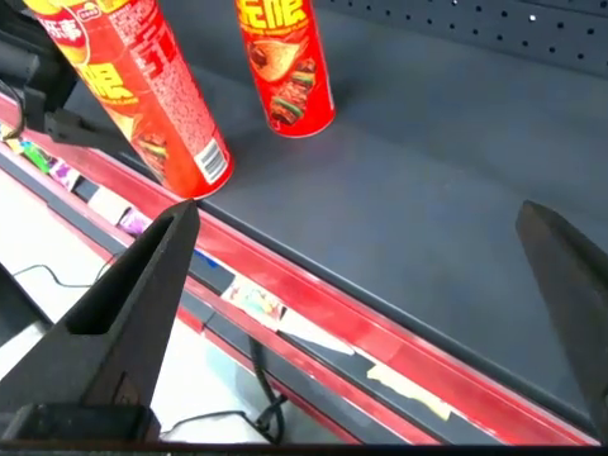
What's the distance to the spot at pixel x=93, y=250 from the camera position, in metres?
1.452
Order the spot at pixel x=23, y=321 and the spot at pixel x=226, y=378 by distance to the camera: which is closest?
spot at pixel x=23, y=321
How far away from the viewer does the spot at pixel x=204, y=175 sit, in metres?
0.335
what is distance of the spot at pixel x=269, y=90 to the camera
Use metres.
0.330
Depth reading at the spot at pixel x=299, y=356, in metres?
0.693
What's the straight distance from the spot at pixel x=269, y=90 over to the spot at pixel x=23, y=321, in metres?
0.402
